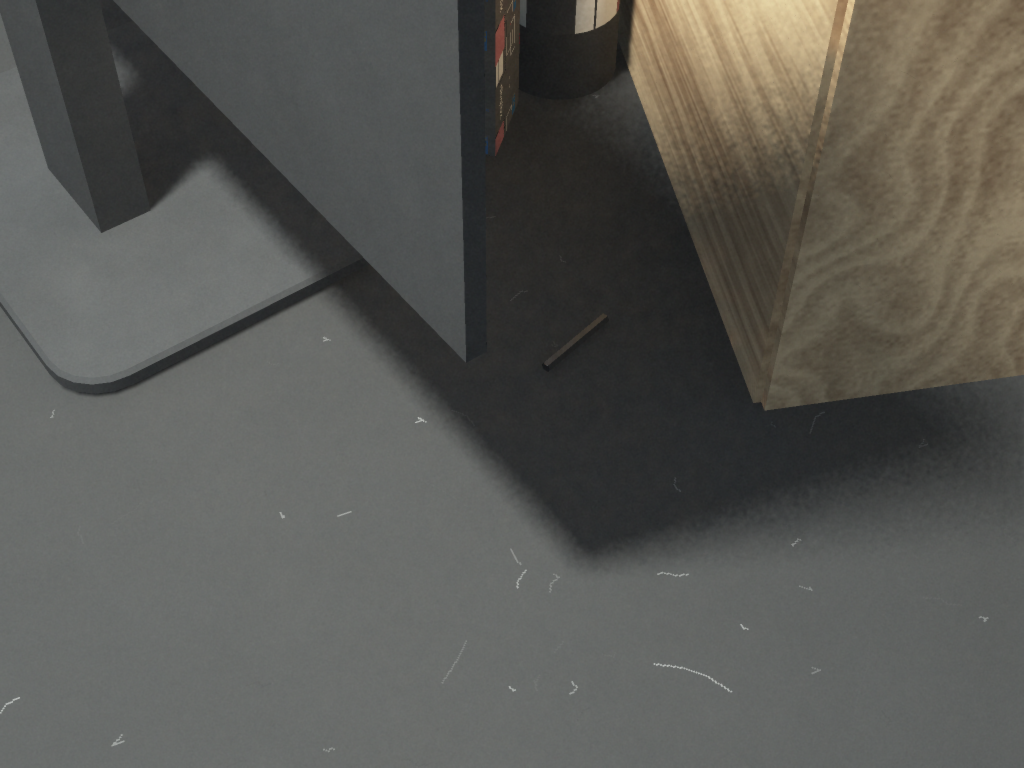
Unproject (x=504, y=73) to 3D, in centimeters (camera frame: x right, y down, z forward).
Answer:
(-0.4, -14.8, 69.5)

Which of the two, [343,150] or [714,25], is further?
[714,25]

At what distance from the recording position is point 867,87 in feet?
1.60

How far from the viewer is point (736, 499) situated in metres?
0.58

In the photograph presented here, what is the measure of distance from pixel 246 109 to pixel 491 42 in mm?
183

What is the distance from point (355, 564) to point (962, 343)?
0.864 ft

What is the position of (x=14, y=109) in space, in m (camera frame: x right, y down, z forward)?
(-0.245, -0.135, 0.720)

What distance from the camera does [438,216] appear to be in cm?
42.1

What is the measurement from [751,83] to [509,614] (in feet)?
0.73

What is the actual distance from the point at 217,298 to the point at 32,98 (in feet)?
0.41

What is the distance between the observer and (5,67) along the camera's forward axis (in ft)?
2.48

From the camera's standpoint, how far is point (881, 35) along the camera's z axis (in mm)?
471

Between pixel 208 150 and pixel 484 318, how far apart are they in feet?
1.00

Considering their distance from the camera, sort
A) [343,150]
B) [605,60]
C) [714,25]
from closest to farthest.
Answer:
[343,150]
[714,25]
[605,60]

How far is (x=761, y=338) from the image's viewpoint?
23.29 inches

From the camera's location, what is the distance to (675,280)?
2.170 feet

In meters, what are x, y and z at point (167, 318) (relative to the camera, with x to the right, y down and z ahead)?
(-0.149, -0.028, 0.630)

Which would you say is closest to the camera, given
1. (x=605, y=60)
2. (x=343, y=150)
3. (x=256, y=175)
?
(x=343, y=150)

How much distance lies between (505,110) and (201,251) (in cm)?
16.6

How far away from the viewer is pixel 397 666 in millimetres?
533

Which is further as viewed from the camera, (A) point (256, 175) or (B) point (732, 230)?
(A) point (256, 175)

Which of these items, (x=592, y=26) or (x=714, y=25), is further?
(x=592, y=26)

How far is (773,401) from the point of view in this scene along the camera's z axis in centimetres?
60.9
